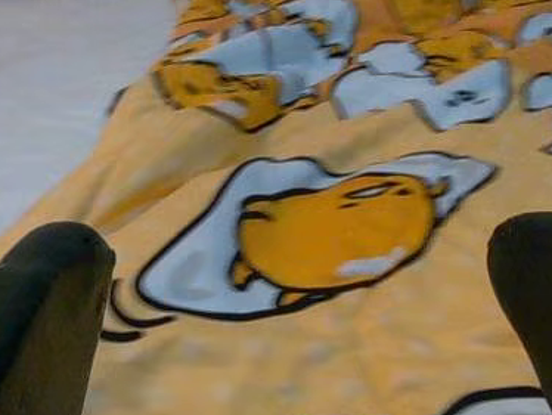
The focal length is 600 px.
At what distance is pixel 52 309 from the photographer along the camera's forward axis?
0.075 meters

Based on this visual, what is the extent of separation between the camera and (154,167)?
1.333 feet

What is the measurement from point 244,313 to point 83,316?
0.237 m

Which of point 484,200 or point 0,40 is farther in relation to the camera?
point 0,40

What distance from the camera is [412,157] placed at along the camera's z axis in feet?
1.519

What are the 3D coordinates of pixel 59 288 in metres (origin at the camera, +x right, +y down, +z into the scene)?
(-0.028, 0.011, 0.078)

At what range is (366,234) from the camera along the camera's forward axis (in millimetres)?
385

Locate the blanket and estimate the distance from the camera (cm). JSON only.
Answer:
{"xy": [378, 229], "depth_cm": 38.9}

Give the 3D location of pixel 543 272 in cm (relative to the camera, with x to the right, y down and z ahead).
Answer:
(3.9, 1.0, 8.9)

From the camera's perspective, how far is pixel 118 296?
1.015ft

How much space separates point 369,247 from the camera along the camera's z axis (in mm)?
374

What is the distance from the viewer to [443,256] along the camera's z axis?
36.3 centimetres

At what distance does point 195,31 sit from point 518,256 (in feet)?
2.332

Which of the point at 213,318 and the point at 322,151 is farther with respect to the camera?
the point at 322,151

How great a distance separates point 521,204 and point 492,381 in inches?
6.25

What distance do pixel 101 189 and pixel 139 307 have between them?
10.9 cm

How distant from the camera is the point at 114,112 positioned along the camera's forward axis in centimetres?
46.1

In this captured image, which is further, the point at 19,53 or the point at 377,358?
the point at 19,53
